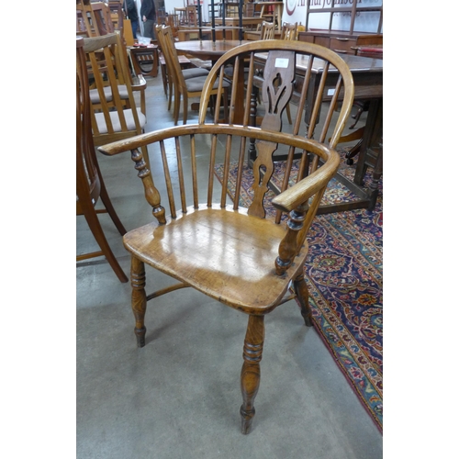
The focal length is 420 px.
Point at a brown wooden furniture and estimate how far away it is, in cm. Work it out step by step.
Position in the image: (227, 228)
Opposite edges: (243, 431), (282, 40)
Size in the image = √((282 - 243)² + (431 - 40)²) = 393 px
Actual size ≈ 105.7 cm
Depth = focal length × actual size / size in the image = 420 × 105.7 / 393 = 113.0 cm
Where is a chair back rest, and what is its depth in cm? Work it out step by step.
Position in the image: (263, 139)
Opposite edges: (155, 217), (350, 72)
Size in the image = √((350 - 155)² + (217 - 72)²) = 243 px
Actual size ≈ 69.9 cm
Depth = focal length × actual size / size in the image = 420 × 69.9 / 243 = 120.8 cm
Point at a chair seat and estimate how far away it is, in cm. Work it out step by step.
Position in the image: (218, 262)
Opposite edges: (125, 234), (294, 276)
Size in the image = √((294 - 125)² + (276 - 234)²) = 174 px
Actual size ≈ 44.4 cm
Depth = focal length × actual size / size in the image = 420 × 44.4 / 174 = 107.2 cm
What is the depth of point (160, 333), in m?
1.384
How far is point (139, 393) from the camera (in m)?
1.204
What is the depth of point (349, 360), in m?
1.274
